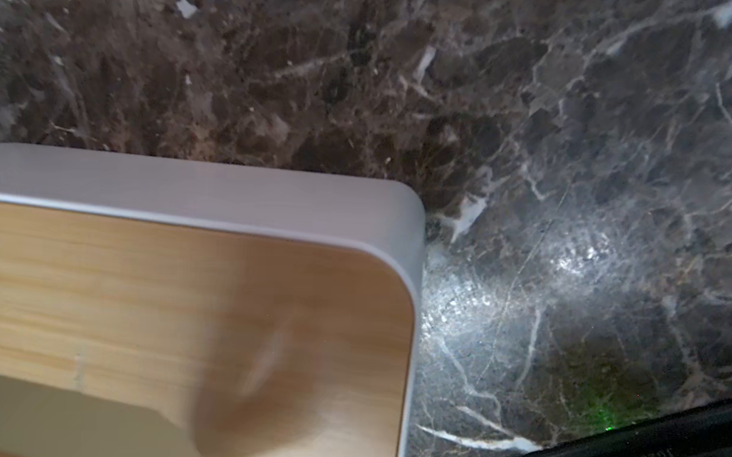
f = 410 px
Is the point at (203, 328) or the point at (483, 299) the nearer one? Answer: point at (203, 328)
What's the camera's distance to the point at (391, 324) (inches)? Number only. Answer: 3.4
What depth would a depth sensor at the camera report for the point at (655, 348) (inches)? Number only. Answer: 6.6
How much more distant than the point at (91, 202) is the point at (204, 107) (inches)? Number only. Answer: 3.2
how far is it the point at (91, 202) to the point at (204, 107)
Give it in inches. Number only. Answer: 3.6
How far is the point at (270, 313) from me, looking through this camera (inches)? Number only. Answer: 3.6
